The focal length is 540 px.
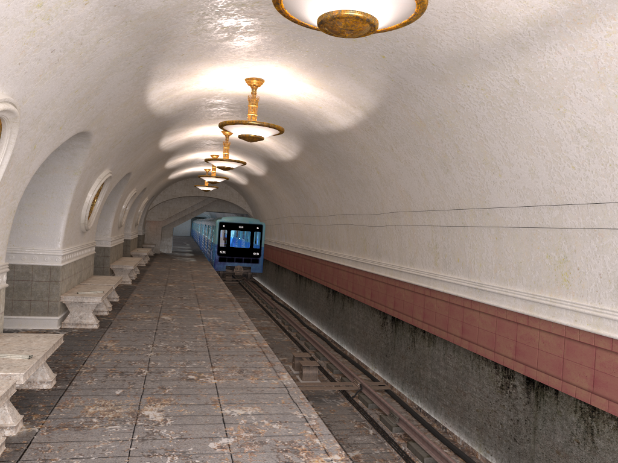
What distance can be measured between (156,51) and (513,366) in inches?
212

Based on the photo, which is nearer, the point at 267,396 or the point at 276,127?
the point at 267,396

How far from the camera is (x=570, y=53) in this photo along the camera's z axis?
4230 mm

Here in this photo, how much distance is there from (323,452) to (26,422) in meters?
2.52

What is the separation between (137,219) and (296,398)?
17.0 m

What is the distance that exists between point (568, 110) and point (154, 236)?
83.7ft

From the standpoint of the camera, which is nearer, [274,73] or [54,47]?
[54,47]

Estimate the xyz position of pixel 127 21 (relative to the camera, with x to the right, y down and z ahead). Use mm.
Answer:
(-1591, -1845, 4695)

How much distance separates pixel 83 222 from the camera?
9.42m

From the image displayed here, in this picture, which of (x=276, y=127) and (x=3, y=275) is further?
(x=276, y=127)

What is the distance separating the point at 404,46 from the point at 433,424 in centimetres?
546

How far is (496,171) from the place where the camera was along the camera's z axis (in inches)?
242

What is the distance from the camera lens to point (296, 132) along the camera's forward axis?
36.3ft

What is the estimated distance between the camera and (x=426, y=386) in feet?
27.9

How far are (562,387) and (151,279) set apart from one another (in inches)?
497

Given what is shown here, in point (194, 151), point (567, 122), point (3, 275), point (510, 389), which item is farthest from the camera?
point (194, 151)

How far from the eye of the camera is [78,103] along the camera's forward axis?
225 inches

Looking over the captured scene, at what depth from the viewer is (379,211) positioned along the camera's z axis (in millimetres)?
10147

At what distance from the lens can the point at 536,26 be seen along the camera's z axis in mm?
4254

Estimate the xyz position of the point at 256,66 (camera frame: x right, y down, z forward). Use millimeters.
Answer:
(-739, -2311, 7492)

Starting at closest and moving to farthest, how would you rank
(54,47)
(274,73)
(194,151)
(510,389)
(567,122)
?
(54,47) < (567,122) < (510,389) < (274,73) < (194,151)

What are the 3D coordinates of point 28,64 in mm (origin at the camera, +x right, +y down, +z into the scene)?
(-2115, -1259, 4039)

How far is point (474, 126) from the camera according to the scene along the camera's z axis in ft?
19.8
